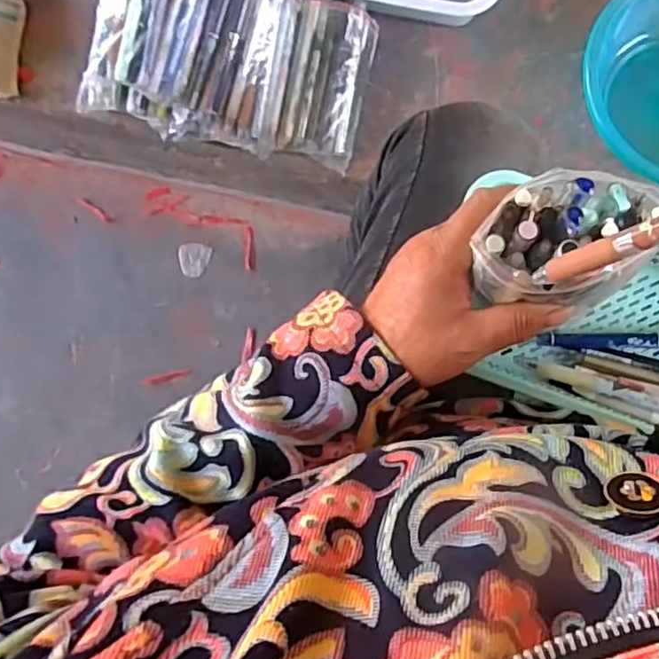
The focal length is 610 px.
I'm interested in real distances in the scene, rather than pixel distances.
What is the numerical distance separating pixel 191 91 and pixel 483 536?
56.3 centimetres

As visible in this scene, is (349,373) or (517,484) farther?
(349,373)

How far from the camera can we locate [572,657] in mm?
126

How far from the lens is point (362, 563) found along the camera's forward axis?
20.4 centimetres

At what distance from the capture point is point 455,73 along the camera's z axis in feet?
2.255

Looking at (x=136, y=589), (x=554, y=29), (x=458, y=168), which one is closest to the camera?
(x=136, y=589)

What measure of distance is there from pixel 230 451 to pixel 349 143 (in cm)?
46.3

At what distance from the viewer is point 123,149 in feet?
2.646

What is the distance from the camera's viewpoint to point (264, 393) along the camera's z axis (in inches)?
12.35

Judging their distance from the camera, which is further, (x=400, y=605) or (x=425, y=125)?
(x=425, y=125)

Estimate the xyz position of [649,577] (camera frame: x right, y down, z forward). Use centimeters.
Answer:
(9.9, 7.7, 17.2)

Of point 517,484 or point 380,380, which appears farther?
point 380,380

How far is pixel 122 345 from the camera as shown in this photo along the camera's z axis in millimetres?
898

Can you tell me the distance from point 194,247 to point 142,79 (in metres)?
0.302

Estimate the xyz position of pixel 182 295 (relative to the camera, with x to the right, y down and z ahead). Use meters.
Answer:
(-0.189, -0.043, 0.893)

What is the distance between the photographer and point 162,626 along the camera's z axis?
190 millimetres

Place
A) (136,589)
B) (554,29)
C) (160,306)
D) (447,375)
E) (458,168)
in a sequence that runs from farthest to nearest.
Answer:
(160,306)
(554,29)
(458,168)
(447,375)
(136,589)

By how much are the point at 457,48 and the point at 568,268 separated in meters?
0.530

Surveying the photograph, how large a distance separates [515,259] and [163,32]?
46.8 cm

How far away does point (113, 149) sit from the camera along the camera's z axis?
0.829 metres

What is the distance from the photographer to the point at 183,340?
2.910 ft

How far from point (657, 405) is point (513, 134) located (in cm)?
21.5

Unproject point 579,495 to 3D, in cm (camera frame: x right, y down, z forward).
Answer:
(9.5, 6.3, 21.7)
